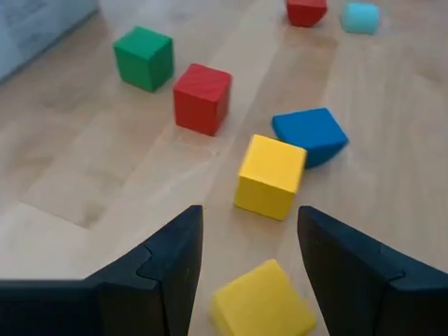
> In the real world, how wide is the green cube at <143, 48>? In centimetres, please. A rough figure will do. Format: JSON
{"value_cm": 4}
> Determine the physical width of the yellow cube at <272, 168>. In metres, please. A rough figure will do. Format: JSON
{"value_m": 0.03}
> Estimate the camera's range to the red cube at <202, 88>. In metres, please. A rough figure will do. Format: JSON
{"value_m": 0.18}
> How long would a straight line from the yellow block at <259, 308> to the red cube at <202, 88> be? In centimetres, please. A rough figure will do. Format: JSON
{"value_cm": 13}
